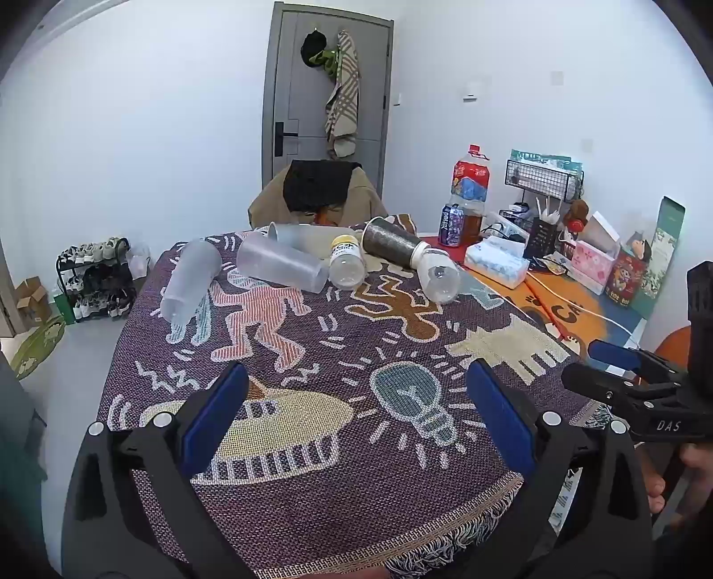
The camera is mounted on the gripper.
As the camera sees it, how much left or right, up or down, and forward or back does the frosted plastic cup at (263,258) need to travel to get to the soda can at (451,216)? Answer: 41.9 centimetres right; 14.0 centimetres up; 23.3 centimetres forward
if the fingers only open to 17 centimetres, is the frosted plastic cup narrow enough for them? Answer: yes
